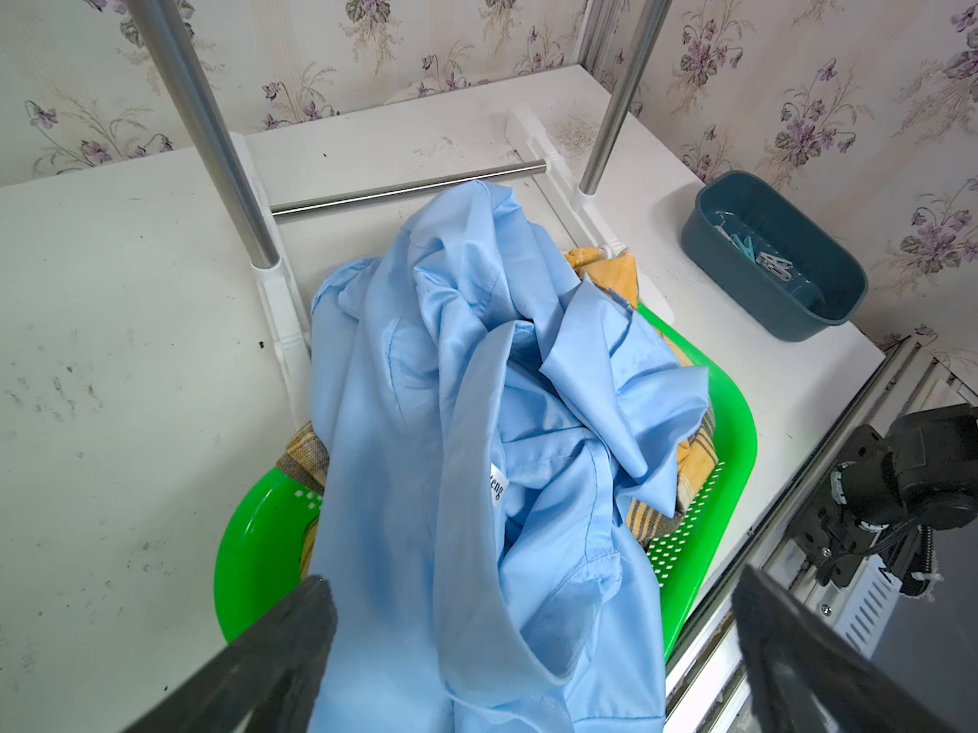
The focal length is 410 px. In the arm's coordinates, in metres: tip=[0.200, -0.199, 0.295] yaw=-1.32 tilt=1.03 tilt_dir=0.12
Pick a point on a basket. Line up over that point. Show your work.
Basket: pixel (256, 568)
Spot straight below the gripper: (462, 619)
Gap right in the image: about -0.132 m
Gap up in the image: about 0.024 m
Image right, in the arm's axes = (cos(yaw), sin(yaw)) = (cos(-1.32), sin(-1.32)) = (0.248, -0.969)
Image up, in the arm's axes = (-sin(yaw), cos(yaw)) = (0.969, 0.248)
Move = gap right * image right + gap up * image up = -0.132 * (0.248, -0.969) + 0.024 * (0.969, 0.248) = (-0.009, 0.134) m
New position = tip + move = (0.200, -0.199) + (-0.009, 0.134) = (0.191, -0.065) m
Distance to move = sqrt((-0.009)^2 + 0.134^2) = 0.134 m
Lined up to begin with (within 0.02 m)? 0.134 >= 0.02, so no
